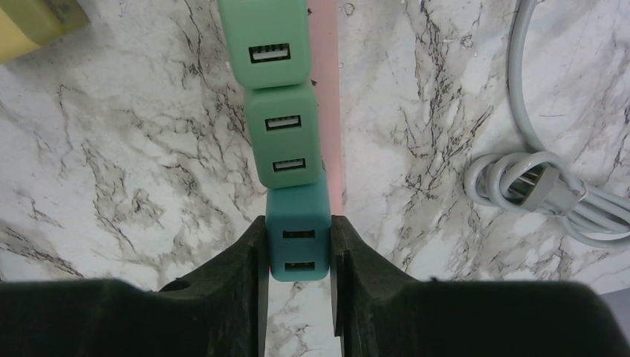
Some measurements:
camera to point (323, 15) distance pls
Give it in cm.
That's 14.1 cm.
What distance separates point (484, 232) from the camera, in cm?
28.7 cm, roughly.
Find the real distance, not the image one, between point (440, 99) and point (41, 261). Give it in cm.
29.7 cm or so.
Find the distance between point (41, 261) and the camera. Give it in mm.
228 mm.
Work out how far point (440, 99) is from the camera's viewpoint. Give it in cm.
Estimated at 20.1 cm.
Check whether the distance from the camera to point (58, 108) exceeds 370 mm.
No
